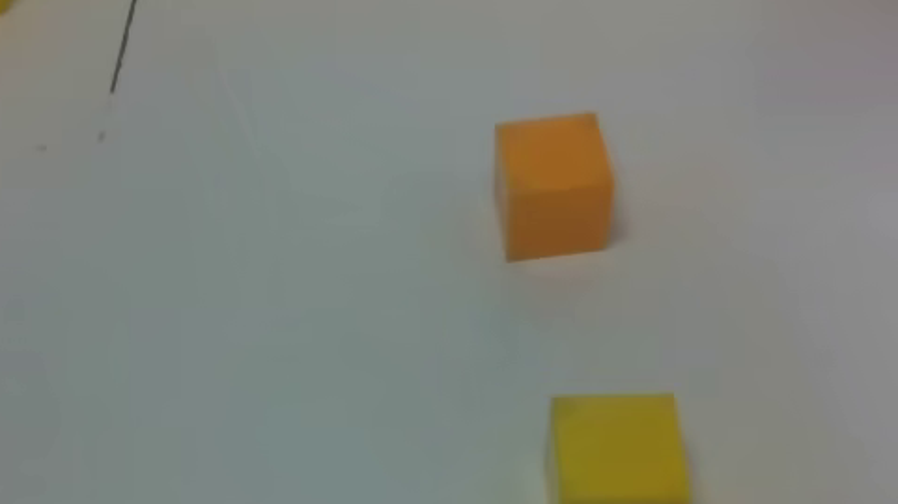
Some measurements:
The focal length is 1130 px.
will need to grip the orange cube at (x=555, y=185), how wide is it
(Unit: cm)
Around 4cm across.
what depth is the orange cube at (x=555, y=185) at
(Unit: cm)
It's about 42cm away.
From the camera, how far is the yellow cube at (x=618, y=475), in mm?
The yellow cube at (x=618, y=475) sits about 342mm away.
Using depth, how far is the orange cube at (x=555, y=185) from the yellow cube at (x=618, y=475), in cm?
Around 13cm, point to point.
